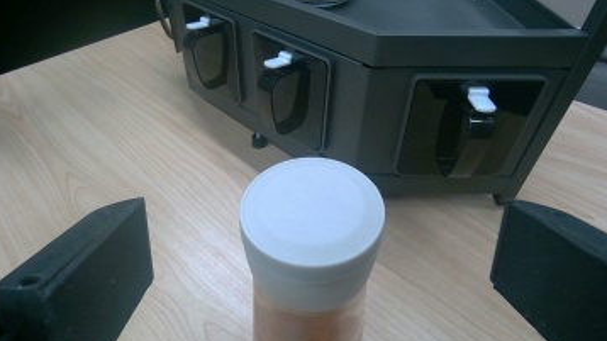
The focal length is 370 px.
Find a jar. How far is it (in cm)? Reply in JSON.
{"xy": [312, 270], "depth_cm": 14.2}
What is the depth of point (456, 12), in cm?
33.4
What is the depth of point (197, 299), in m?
0.29
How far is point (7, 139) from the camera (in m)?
0.45
